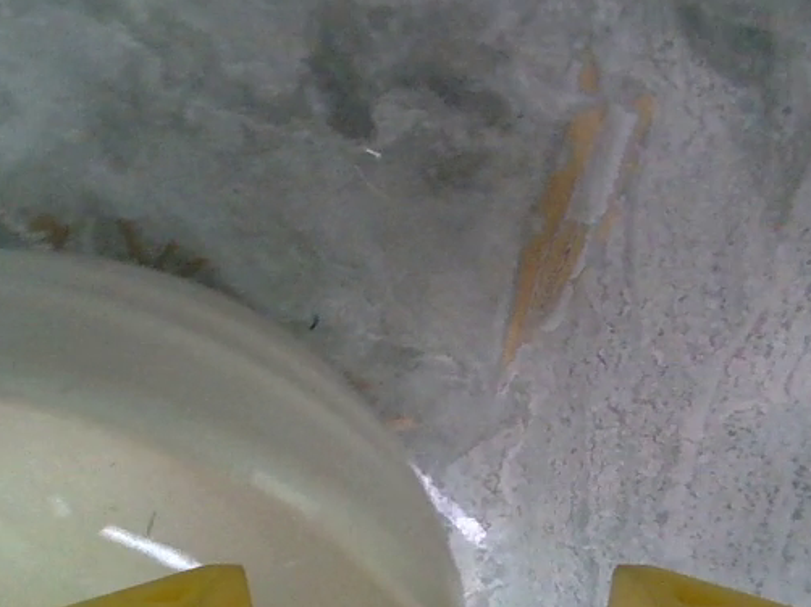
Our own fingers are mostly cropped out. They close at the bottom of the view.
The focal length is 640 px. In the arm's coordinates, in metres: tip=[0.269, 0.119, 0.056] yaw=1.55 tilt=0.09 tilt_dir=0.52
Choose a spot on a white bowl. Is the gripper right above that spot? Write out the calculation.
White bowl: at (44, 494)
Going straight down, the gripper lands at: (417, 425)
Error right in the picture ≈ -0.071 m
Error up in the picture ≈ -0.003 m
Picture right, in the arm's axes = (cos(yaw), sin(yaw)) = (cos(1.55), sin(1.55)) = (0.021, 1.000)
Picture up, in the arm's axes = (-sin(yaw), cos(yaw)) = (-1.000, 0.021)
Move = error right × picture right + error up × picture up = -0.071 × (0.021, 1.000) + (-0.003) × (-1.000, 0.021) = (0.002, -0.071) m
Goal = tip + move = (0.269, 0.119) + (0.002, -0.071) = (0.271, 0.048) m
Distance to move = √(0.002² + (-0.071)²) = 0.071 m
Lined up (within 0.02 m)? 0.071 ≥ 0.02, so no
